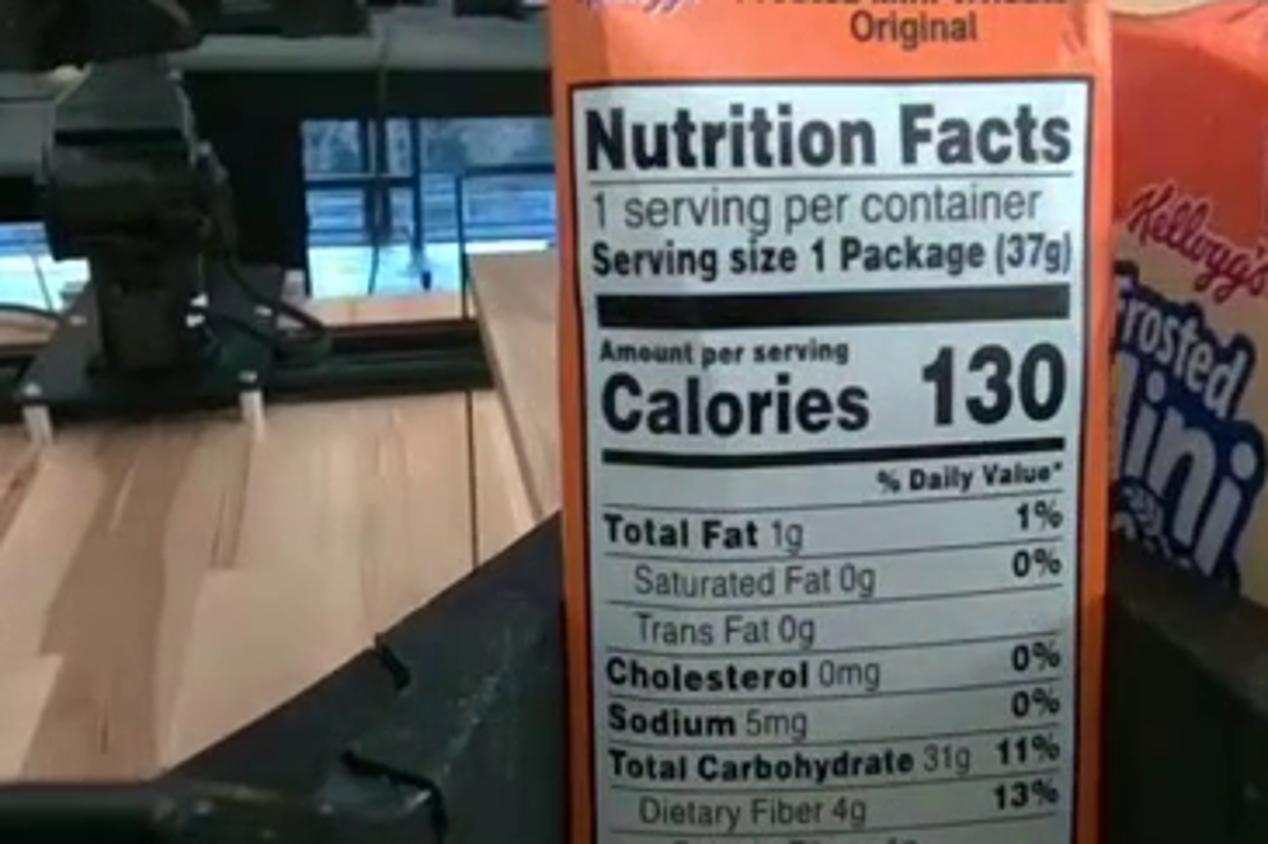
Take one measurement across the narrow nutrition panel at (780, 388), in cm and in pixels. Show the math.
Actual size ≈ 3.8 cm
Edges: (561, 391), (1107, 386)
Size in the image = √((1107 − 561)² + (391 − 386)²) = 546 px
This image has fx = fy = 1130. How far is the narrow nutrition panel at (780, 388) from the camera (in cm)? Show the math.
Depth = focal length × actual size / size in the image = 1130 × 3.8 / 546 = 7.9 cm
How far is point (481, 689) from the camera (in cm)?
6.9
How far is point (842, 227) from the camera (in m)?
0.075
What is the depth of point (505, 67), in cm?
102.5
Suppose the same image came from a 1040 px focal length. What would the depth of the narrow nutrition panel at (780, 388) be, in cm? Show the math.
Depth = focal length × actual size / size in the image = 1040 × 3.8 / 546 = 7.2 cm
